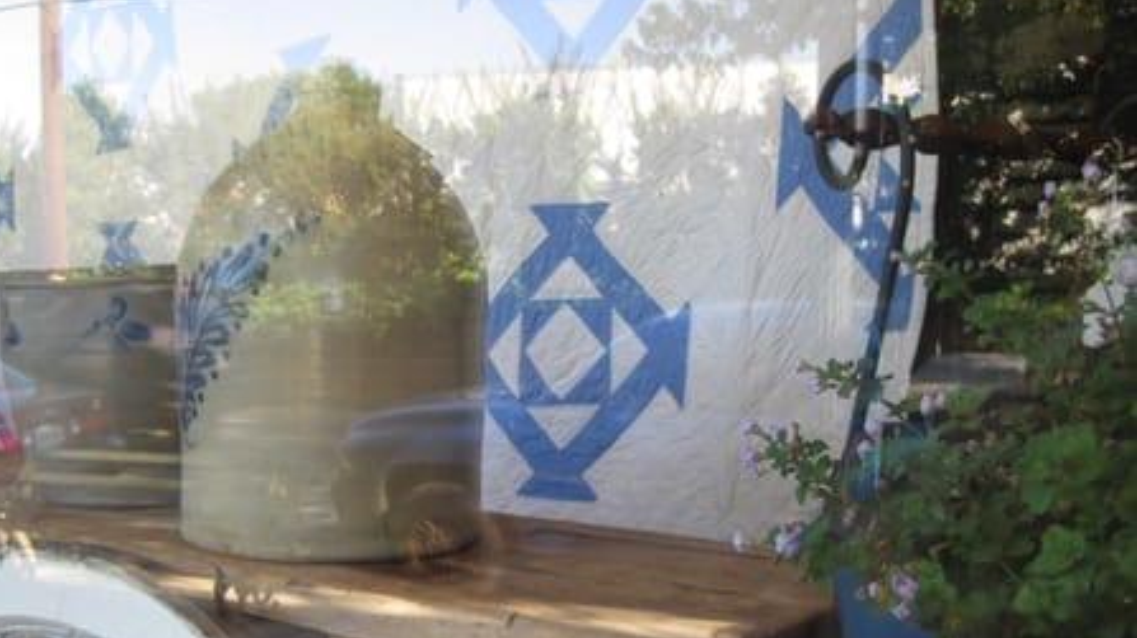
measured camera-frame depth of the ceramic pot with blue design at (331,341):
183.2 centimetres
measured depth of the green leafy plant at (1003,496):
144.9 centimetres
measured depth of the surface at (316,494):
185.1 centimetres
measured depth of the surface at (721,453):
245.4 centimetres
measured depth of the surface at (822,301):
239.1 centimetres
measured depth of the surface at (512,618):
170.7 centimetres
